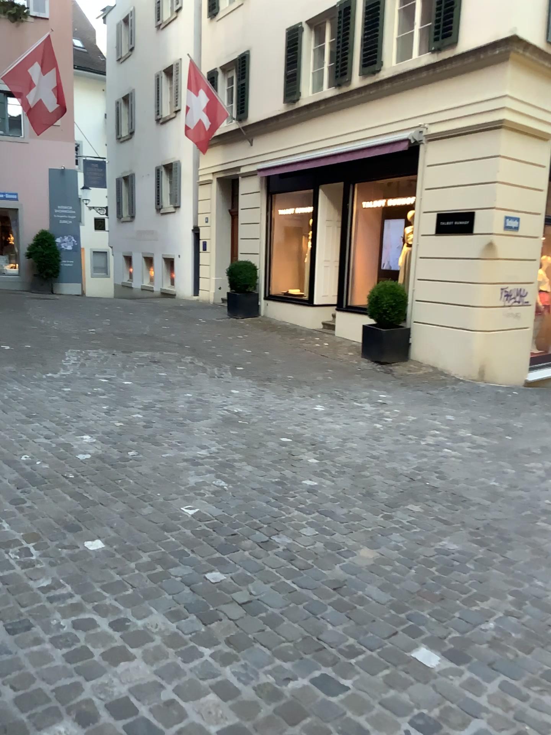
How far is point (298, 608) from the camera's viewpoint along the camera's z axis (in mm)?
2441

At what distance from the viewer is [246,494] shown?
12.1ft

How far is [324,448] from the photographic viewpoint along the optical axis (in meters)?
4.92

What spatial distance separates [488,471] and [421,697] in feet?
9.93

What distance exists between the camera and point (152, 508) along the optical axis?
327 cm

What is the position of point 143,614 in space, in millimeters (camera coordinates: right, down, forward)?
(-486, 947, 2266)

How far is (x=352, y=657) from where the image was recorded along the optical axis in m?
2.16

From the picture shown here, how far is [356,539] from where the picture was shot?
3.19m

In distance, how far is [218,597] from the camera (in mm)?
2455

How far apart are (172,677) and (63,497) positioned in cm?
162

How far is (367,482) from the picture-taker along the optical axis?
4191mm

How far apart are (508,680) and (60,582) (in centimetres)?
171

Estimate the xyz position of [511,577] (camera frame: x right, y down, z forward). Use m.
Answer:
(1.14, 1.05, 2.95)

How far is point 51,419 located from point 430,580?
3258mm

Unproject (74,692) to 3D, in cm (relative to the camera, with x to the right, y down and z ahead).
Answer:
(-60, 99, 182)

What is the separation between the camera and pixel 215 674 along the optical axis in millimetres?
1975
